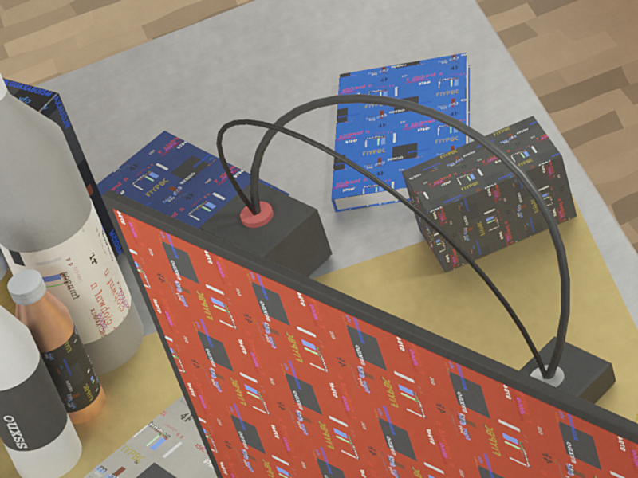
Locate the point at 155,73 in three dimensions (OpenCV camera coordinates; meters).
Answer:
(-0.168, -0.169, 2.547)

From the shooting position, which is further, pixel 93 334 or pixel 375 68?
pixel 375 68

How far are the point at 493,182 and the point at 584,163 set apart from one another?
1296 mm

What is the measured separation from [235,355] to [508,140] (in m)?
0.55

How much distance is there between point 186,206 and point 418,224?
23.7 centimetres

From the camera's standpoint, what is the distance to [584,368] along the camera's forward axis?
2.05 meters

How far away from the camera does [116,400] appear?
2198 mm

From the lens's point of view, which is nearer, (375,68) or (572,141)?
(375,68)

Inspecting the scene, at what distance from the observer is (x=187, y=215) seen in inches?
92.19

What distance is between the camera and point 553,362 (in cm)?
203.6

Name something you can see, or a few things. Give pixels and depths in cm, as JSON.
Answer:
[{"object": "book", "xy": [395, 129], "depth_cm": 235.5}]

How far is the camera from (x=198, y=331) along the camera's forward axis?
1760 mm

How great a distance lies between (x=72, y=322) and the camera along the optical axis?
2142 mm

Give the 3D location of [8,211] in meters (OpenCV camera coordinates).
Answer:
(-0.262, -0.023, 2.101)

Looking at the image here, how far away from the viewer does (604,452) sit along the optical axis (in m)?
1.48

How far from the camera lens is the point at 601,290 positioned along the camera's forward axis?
7.043ft

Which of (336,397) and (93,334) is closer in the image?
(336,397)

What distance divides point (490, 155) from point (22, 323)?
44.1 cm
